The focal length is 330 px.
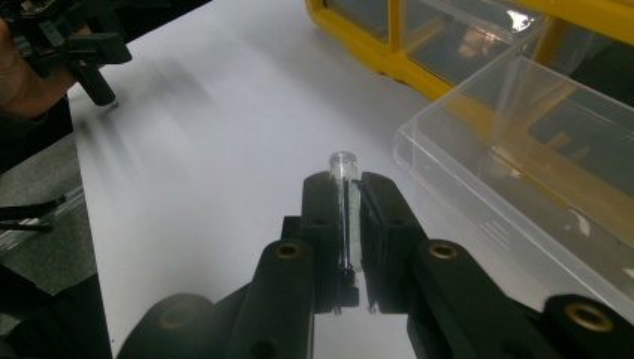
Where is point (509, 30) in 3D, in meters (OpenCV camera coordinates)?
(0.105, -0.081, 0.175)

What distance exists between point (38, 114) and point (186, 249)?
0.239 metres

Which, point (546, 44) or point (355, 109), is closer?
point (546, 44)

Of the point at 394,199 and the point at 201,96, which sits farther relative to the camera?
the point at 201,96

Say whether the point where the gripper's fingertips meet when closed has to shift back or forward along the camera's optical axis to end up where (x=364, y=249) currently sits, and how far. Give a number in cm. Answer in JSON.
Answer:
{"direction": "back", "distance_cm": 2.6}

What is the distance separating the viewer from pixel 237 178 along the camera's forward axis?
11.14 inches

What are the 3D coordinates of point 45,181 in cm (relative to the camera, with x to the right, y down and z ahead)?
(-110.9, 0.6, 132.2)

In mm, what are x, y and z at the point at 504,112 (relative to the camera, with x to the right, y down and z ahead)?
(109, -39, 185)

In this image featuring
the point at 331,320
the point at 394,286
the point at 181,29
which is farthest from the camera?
the point at 181,29

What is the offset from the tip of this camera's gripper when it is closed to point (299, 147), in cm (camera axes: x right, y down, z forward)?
(-2.3, -3.7, 17.4)

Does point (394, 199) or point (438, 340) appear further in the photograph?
point (394, 199)

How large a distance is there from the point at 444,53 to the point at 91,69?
0.349m

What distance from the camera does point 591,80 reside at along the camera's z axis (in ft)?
0.739

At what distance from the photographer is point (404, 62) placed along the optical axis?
0.283 m

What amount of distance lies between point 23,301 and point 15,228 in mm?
986

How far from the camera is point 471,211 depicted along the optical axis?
0.122 meters

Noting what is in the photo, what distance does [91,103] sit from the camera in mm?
395

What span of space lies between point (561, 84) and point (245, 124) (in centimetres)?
24.9

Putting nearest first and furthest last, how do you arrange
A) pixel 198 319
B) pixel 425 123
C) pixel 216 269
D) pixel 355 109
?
pixel 198 319 < pixel 425 123 < pixel 216 269 < pixel 355 109

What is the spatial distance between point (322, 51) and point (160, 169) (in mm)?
208

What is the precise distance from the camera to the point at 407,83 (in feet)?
0.940

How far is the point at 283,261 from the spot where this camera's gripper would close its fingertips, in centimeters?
4.8

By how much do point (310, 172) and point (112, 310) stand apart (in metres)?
0.183

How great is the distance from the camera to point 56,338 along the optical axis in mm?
367

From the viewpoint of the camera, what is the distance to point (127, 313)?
23.7cm

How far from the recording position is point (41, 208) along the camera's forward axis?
3.948 ft

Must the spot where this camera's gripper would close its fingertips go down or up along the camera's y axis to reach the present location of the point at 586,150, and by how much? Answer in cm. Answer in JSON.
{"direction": "up", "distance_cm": 2.3}
